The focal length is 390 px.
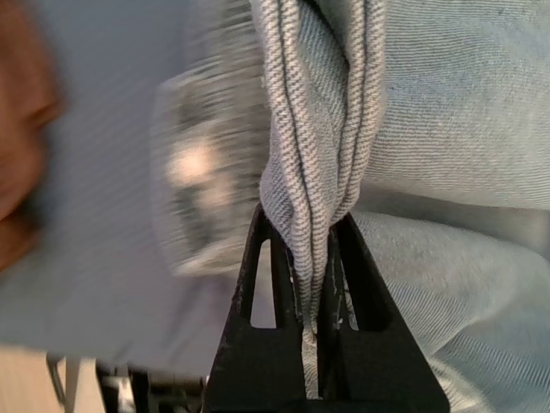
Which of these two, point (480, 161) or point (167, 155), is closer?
point (480, 161)

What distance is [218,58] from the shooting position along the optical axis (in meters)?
0.216

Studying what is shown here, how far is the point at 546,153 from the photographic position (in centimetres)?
19.1

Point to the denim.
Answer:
(314, 138)

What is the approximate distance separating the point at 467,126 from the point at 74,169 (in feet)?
0.850

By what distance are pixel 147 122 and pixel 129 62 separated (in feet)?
0.129

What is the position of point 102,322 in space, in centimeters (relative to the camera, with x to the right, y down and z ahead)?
(-15.5, 10.4, 34.4)

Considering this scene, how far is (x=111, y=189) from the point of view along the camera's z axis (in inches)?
11.27

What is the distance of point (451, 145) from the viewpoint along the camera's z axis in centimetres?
18.2

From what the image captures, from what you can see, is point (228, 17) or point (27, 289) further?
point (27, 289)

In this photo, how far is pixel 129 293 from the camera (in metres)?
0.322

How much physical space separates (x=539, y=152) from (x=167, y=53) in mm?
213

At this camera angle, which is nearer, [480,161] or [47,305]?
[480,161]

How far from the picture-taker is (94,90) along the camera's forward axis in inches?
10.15

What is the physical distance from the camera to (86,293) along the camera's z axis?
33.1cm

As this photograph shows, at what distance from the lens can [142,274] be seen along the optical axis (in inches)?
12.27

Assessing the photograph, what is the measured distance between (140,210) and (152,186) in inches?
0.89

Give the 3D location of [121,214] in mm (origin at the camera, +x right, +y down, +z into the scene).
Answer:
(-117, 6, 293)
